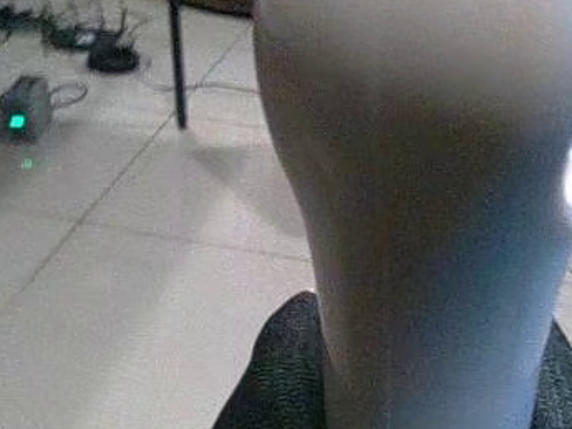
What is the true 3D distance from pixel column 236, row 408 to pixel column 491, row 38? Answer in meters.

0.046 meters

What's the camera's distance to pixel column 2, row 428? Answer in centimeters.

91.1 centimeters

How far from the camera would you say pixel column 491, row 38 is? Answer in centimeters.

5.8 centimeters

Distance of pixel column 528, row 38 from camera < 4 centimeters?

no

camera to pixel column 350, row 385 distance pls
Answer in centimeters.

5.8 centimeters

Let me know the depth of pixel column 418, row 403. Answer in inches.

2.1 inches

